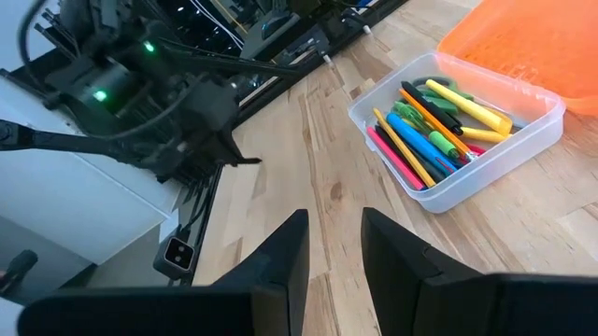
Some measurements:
Estimate, in the real 3D scene, the distance from the point at (247,192) to the point at (516,96). Measure in inches.
=> ~15.4 in
Estimate, in the real 3D scene, the distance from the point at (163,133) to the point at (120,276). Measure in inches.
=> ~128.8 in
Estimate, in the real 3D scene, the distance from the point at (183,202) to the point at (117,227). Measure in inches.
=> ~27.8 in
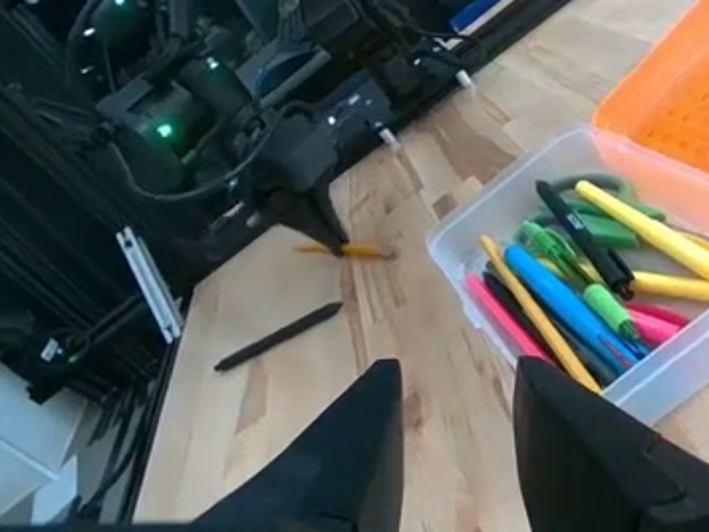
Estimate, in the real 3D scene, the distance from the point at (318,70) to the point at (279,237). Measure in inches.
=> ~16.8 in
Estimate, in the real 3D scene, the distance from the point at (696,330) to the point at (8,423). Measure in inches.
=> ~136.2 in
Estimate, in the real 3D scene, the distance from the point at (38,213) to the point at (159,193). Measure in inches.
=> ~108.4 in
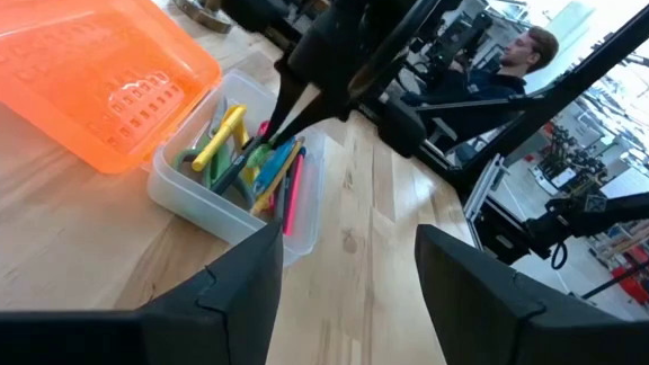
Estimate, in the real 3D scene, the distance from the point at (283,28) to the point at (272,297). Measure in inches.
=> ~9.8 in
Estimate, in the real 3D scene, the distance from the point at (628,161) to the point at (261,172). Measure in inches.
=> ~170.9 in
Estimate, in the real 3D scene, the distance from the point at (218,52) to the point at (95,198). Measure in inches.
=> ~13.2 in
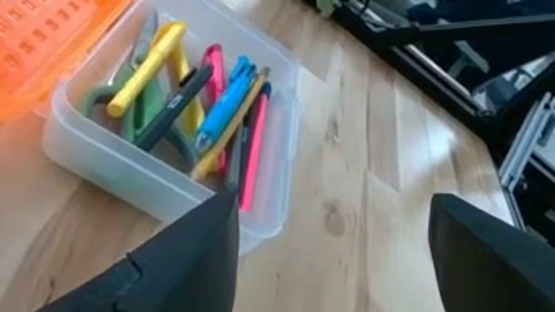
Estimate, in the real 3D scene, the distance from the point at (546,129) to the point at (437,213). Measure in inches.
=> ~28.8 in
Estimate, in the real 3D scene, the distance from the point at (266,15) to the point at (278,135). Measure in inches.
=> ~9.5 in
Estimate, in the real 3D scene, the distance from the point at (294,65) to the point at (101,109). Measure in inches.
=> ~7.5 in
